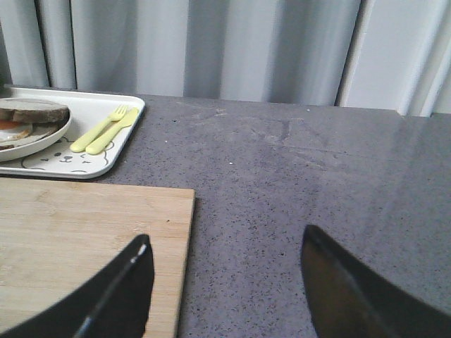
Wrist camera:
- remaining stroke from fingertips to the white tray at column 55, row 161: 14.0 inches
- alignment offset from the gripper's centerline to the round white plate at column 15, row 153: Left: 11.1 inches / down: 3.2 inches
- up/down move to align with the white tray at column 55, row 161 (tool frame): Down: 3.9 inches
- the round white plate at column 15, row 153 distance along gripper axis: 13.3 inches
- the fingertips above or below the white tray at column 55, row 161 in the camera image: Below
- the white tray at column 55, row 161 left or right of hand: Left
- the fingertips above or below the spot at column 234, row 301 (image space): Above
